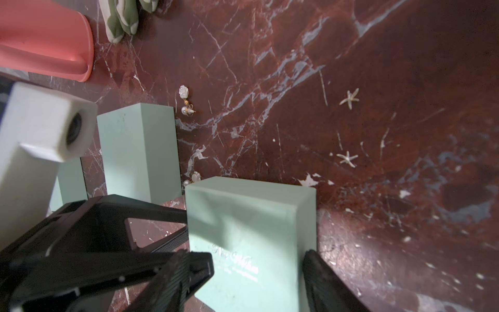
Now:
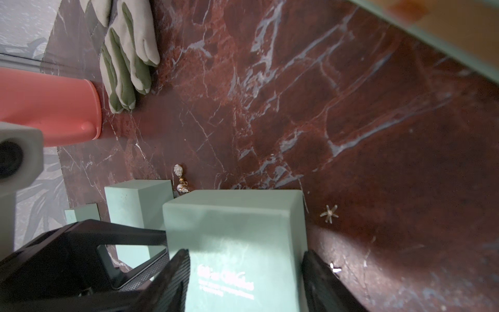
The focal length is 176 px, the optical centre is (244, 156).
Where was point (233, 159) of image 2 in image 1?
[248, 66]
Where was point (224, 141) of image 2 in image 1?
[239, 48]
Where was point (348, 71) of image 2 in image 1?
out of view
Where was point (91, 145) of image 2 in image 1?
[80, 89]
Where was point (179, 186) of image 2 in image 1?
[184, 109]
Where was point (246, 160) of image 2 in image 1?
[262, 64]
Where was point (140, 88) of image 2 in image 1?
[147, 1]
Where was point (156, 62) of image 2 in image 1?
out of view
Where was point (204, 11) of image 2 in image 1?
out of view
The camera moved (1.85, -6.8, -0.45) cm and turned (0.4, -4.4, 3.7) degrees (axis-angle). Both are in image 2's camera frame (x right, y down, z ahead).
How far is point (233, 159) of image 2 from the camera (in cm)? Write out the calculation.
Same point in image 1: (248, 66)
Lens distortion: small, but non-square pixels can throw off triangulation
Estimated depth ≈ 14.4 cm
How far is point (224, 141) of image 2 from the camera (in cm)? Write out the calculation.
Same point in image 1: (239, 48)
Lens distortion: small, but non-square pixels can throw off triangulation
Estimated depth ≈ 14.6 cm
